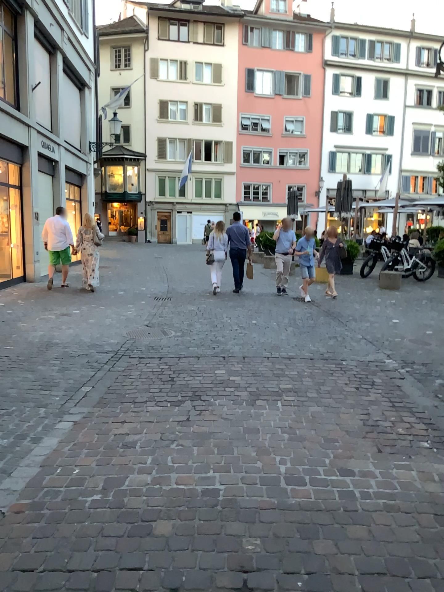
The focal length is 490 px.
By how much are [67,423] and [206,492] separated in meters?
1.40

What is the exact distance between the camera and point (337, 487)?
2533 millimetres

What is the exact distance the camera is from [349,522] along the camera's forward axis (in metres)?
2.23

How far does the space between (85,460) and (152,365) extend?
6.70 ft

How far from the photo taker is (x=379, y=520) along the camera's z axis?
7.40ft

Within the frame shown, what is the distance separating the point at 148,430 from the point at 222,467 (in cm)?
75

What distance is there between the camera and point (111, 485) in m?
2.58

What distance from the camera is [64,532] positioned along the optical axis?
7.20 feet

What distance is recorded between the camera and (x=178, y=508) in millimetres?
2344

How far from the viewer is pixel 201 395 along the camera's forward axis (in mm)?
4035

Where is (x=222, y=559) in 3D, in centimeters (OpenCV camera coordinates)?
(0, 110, 198)

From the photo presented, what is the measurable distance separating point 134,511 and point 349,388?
2432mm

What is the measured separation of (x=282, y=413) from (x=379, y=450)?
0.80 m

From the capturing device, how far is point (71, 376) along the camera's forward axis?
450 centimetres

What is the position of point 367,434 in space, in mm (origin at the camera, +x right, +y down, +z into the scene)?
(968, 959, 3221)

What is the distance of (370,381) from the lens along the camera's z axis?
4418mm

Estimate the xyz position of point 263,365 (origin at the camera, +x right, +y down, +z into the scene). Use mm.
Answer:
(425, 757, 4867)
